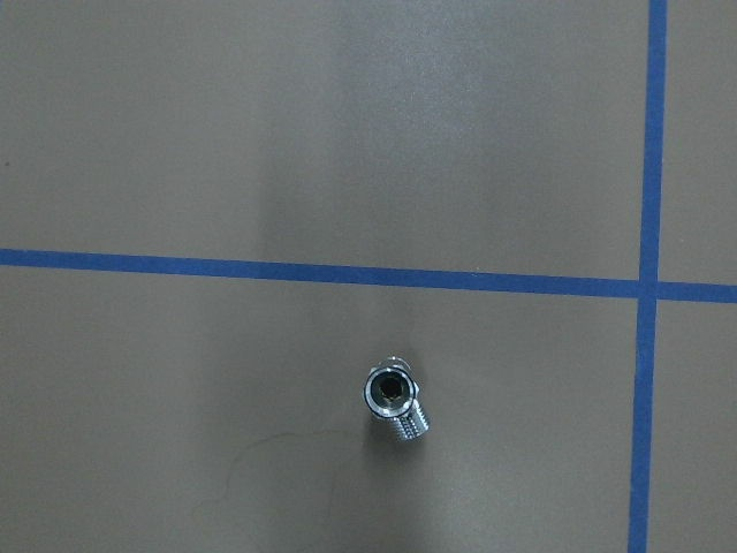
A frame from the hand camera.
Q: How far is pixel <627, 388> from me, looking through this camera? Answer in centimetres. Return JSON.
A: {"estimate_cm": 29.5}
Q: How far is pixel <586, 322> from me, looking through this camera? Answer in centimetres. Return JSON.
A: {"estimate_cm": 29.8}
Q: How far is pixel <134, 495> from me, looking through this camera? Answer in centimetres. Return JSON.
A: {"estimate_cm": 31.3}
Q: How far is pixel <377, 181> from me, looking through this camera? Answer in centimetres. Return JSON.
A: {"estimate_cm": 30.9}
Q: How far is pixel <159, 163> from me, looking through this camera? Answer in centimetres. Return JSON.
A: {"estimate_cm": 31.9}
Q: How far is pixel <430, 172> from me, looking through this camera? Answer in centimetres. Return JSON.
A: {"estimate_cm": 30.7}
